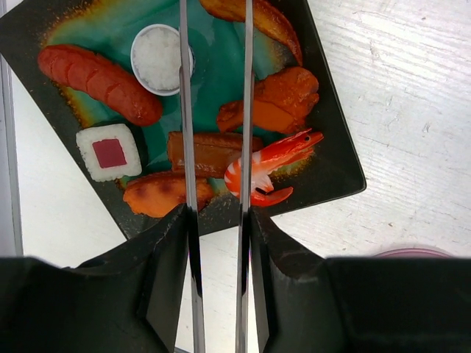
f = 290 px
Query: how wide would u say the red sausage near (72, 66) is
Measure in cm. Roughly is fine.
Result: ~3 cm
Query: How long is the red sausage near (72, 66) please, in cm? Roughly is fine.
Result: ~9 cm
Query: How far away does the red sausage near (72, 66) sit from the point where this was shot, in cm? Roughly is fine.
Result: ~19 cm
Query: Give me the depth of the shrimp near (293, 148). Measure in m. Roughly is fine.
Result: ~0.19 m
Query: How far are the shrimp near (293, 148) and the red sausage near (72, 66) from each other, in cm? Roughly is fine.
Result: ~16 cm
